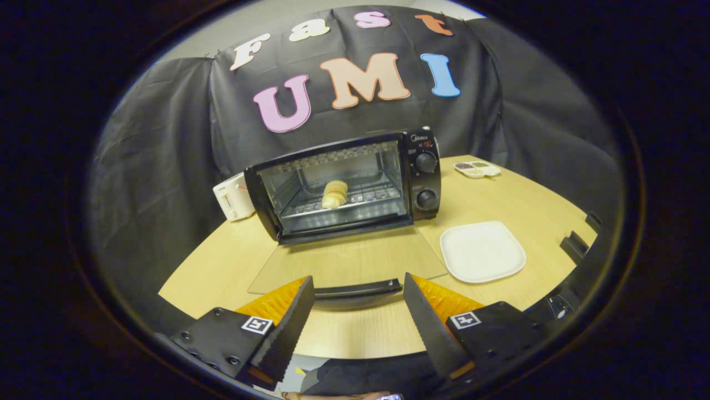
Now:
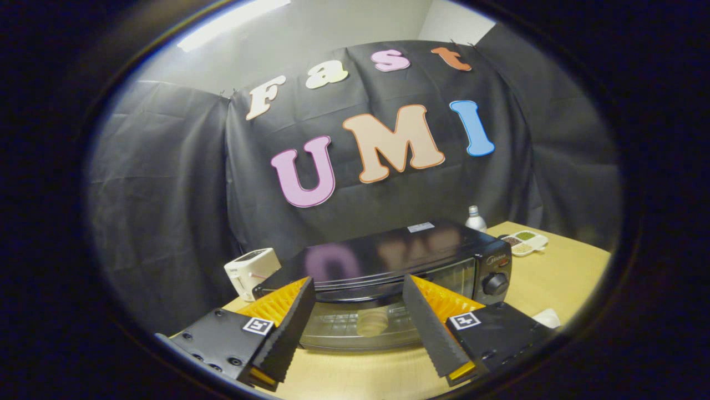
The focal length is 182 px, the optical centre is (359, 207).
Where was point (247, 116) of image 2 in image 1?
[231, 67]
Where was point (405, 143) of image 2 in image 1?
[374, 80]
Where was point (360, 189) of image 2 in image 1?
[333, 114]
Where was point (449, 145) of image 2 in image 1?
[415, 85]
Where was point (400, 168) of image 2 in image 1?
[369, 98]
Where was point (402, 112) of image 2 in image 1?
[375, 57]
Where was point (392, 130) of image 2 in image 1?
[364, 70]
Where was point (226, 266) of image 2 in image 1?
[214, 188]
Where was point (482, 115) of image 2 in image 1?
[452, 68]
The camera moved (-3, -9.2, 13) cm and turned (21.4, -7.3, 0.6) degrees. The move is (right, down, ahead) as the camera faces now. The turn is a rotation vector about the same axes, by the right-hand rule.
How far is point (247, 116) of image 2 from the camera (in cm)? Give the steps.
In image 1: (231, 67)
Lens distortion: too large to triangulate
Estimated depth ≈ 78.4 cm
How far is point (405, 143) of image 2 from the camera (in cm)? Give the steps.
In image 1: (374, 80)
Lens distortion: too large to triangulate
Estimated depth ≈ 65.2 cm
